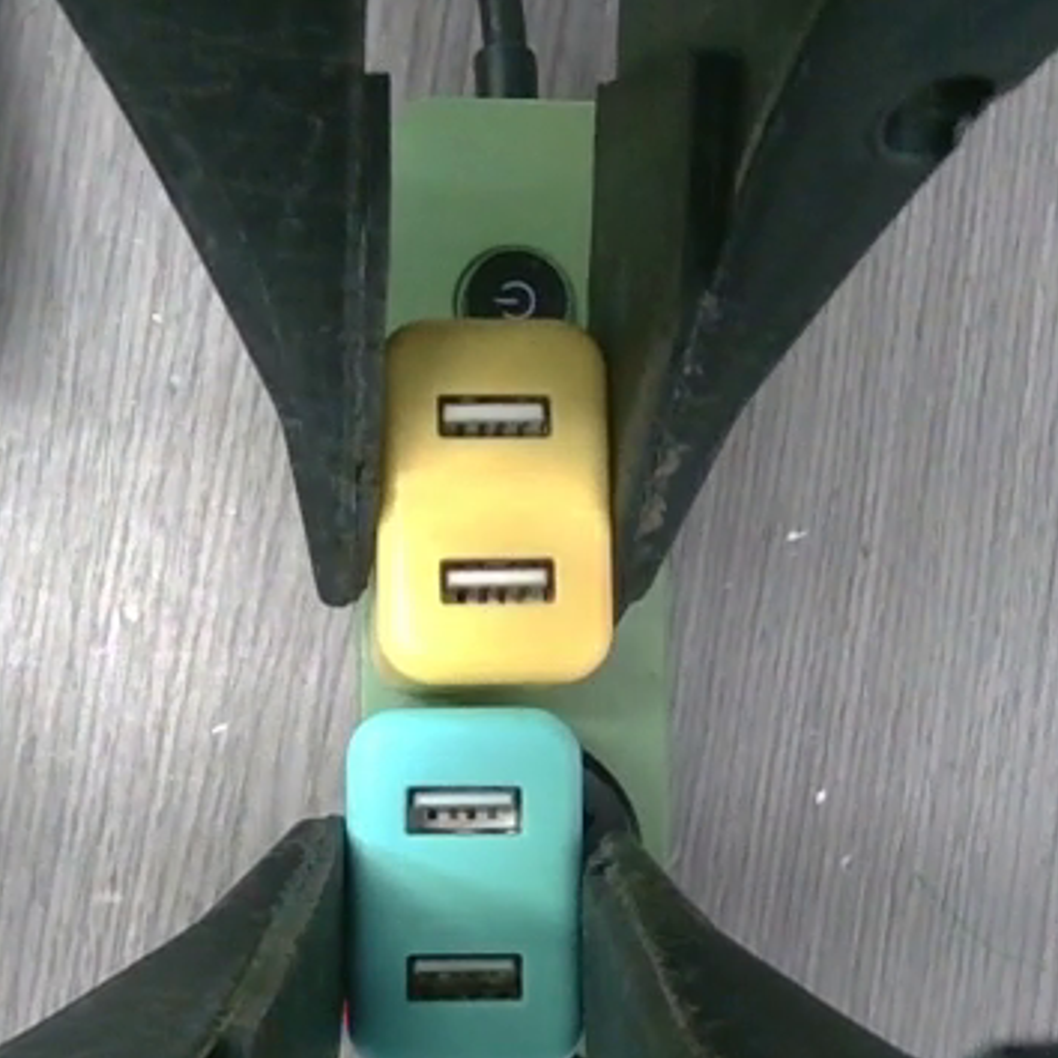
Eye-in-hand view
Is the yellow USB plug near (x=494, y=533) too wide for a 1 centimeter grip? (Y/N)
Y
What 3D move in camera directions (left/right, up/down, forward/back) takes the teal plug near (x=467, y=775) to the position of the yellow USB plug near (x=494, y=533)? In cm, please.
right: 0.3 centimeters, up: 2.6 centimeters, back: 0.1 centimeters
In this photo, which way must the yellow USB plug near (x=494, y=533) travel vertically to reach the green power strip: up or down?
up
